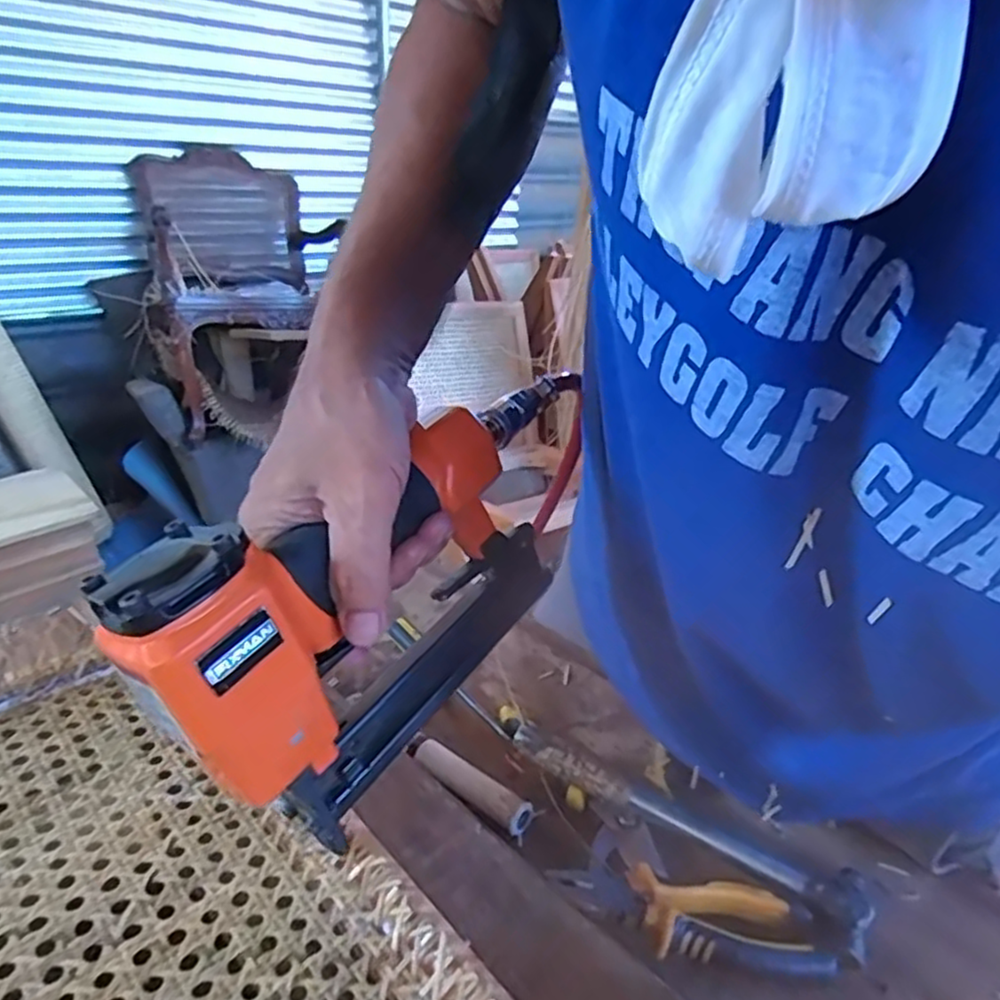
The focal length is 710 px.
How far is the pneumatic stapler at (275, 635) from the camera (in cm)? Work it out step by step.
Endpoints: (84, 592), (540, 395)
True span ≈ 24.4 cm
Span in pixels = √((540 - 84)² + (592 - 395)²) = 497 px
Distance = focal length × true span / span in pixels = 710 × 24.4 / 497 = 34.9 cm
